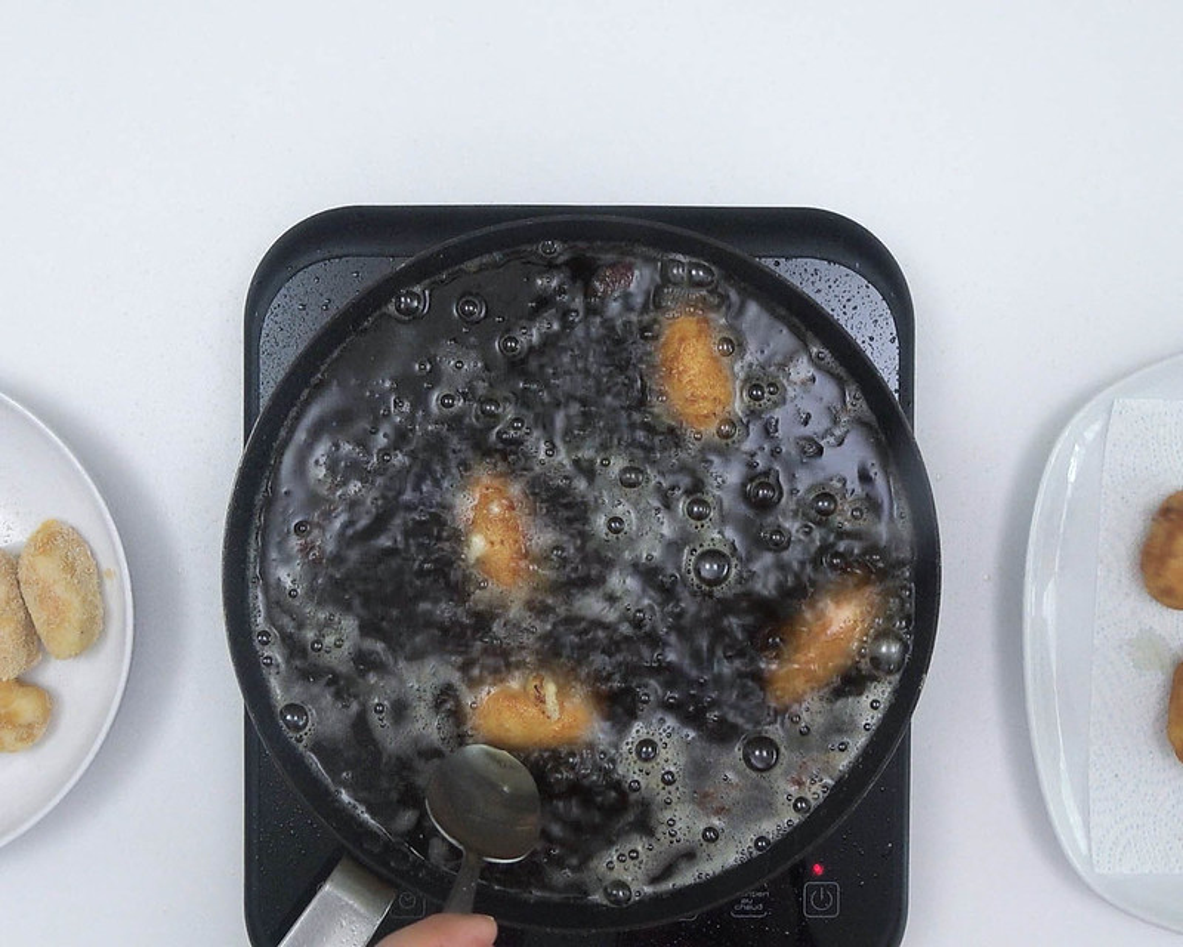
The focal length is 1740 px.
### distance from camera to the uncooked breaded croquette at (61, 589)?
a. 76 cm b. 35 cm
a

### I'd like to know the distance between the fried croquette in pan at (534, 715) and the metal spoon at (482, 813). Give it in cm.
4 cm

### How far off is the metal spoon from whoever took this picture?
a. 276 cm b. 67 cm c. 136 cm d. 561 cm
b

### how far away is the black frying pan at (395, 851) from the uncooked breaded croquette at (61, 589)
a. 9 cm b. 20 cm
b

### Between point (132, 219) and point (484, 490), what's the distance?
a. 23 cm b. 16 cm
a

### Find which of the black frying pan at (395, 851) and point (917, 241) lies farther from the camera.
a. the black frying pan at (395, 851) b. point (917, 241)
b

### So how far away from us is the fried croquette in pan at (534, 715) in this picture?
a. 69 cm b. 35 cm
a

